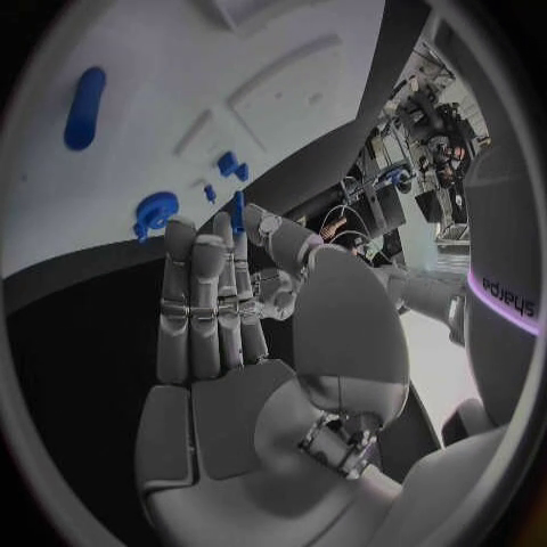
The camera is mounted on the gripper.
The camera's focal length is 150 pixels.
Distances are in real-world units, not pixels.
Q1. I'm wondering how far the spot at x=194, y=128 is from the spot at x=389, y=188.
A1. 1.581m

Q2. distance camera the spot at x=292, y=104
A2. 0.126m

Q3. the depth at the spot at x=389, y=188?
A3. 1.055m

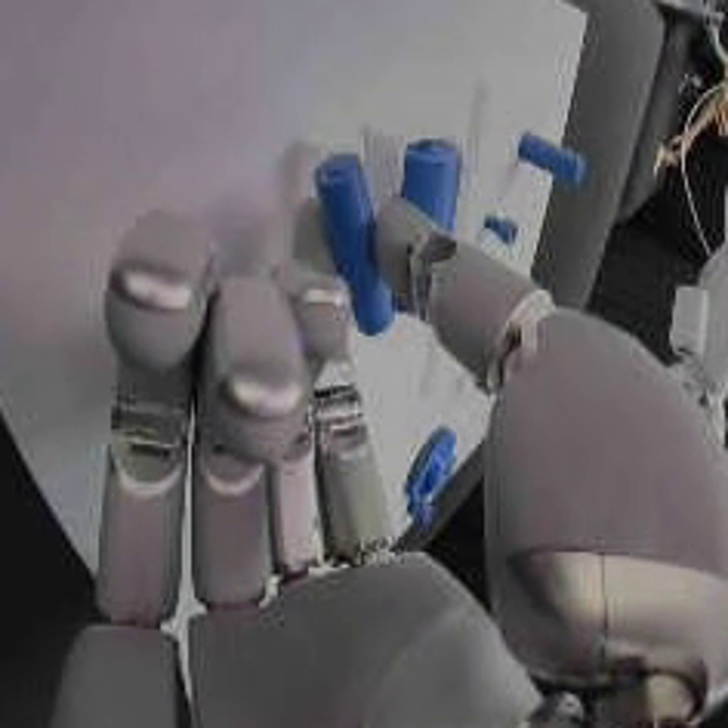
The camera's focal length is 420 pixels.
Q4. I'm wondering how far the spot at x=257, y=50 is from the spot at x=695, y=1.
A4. 1.367m

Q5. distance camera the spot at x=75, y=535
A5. 0.129m

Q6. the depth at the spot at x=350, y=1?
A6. 0.120m

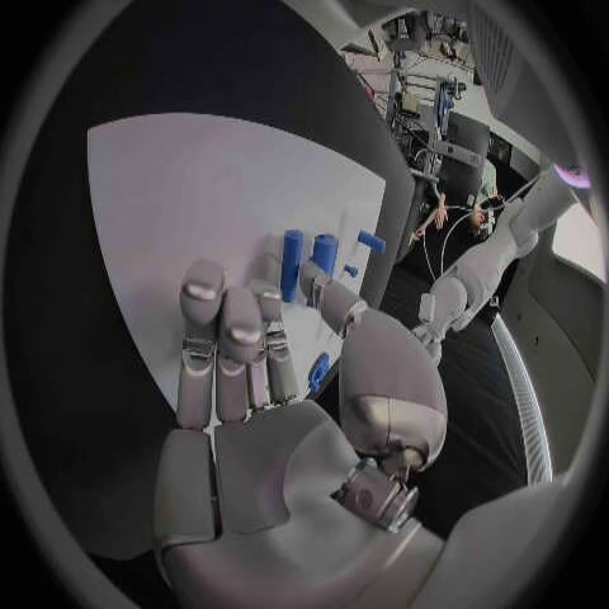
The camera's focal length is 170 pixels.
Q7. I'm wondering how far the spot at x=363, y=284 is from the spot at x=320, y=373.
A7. 0.195m

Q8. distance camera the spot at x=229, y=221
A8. 0.100m

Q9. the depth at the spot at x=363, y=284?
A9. 0.390m

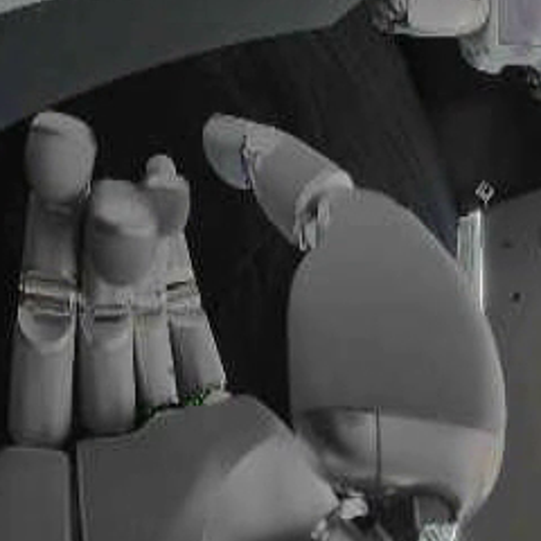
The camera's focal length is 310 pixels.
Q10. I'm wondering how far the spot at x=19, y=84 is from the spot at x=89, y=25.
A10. 0.070m

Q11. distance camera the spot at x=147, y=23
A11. 0.232m

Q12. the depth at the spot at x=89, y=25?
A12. 0.175m

